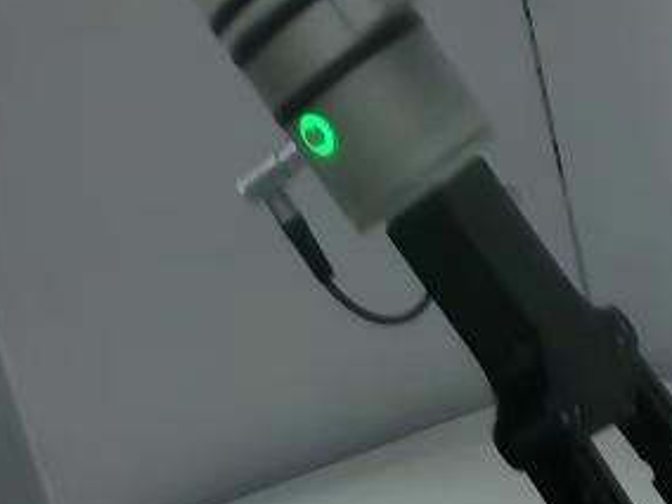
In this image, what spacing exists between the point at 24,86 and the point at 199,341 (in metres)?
0.187

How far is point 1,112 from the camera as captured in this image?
2.829 ft

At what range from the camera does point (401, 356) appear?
959mm

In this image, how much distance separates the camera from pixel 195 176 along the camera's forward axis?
2.964 feet

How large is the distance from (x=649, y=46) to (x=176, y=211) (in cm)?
30.4

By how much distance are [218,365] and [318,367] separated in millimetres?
67

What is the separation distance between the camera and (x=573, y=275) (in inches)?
39.34

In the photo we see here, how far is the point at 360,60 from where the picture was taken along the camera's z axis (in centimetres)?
42.4

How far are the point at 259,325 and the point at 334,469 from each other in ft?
0.347

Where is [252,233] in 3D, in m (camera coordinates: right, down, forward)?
(-0.053, -0.012, 0.919)

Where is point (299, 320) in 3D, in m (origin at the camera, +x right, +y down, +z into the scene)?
(-0.024, 0.045, 0.934)

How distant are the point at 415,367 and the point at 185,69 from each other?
0.247 m

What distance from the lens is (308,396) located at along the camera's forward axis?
3.082 feet

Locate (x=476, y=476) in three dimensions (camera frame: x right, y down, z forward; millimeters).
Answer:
(83, 132, 831)

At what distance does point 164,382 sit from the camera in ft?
2.980

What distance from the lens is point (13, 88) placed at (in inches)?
33.98

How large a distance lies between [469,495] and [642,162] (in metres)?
0.246

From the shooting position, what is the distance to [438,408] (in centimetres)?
97.0
